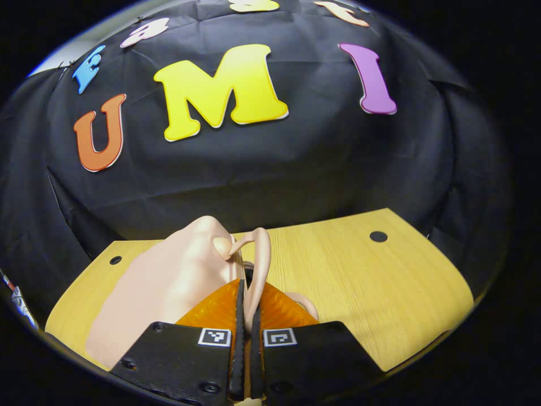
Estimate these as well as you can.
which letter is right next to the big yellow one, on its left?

the orange u

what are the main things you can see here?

colorful letters, dark cloth, wooden table, pale beige object, gripper

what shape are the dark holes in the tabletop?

round

Estimate depth: the point at [259, 265]. Use a full sentence.

The camera is separated from the point at [259, 265] by 10.9 cm.

From where this photo was taken, how far away is the spot at [311, 104]? Use a full sentence.

Measured from the camera, the spot at [311, 104] is 38.2 cm away.

What's the distance from my viewpoint to the table at [372, 287]? Use a full sentence.

The table at [372, 287] has a depth from the camera of 27.1 cm.

